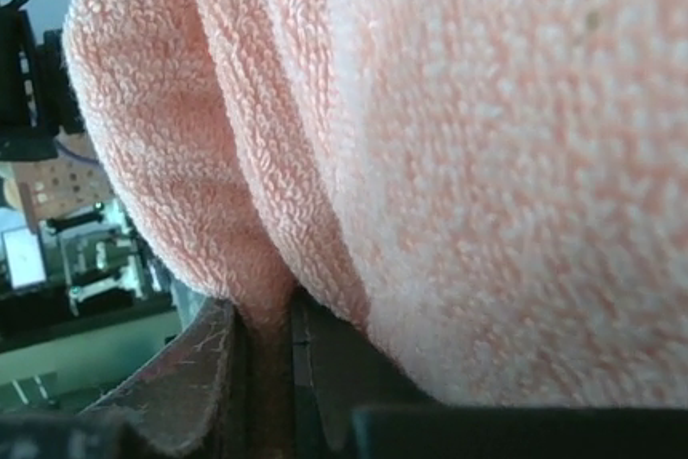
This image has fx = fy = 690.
> Do you know how far the fingertips are from the towel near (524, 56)?
a) 29 cm
b) 16 cm
c) 9 cm
d) 5 cm
c
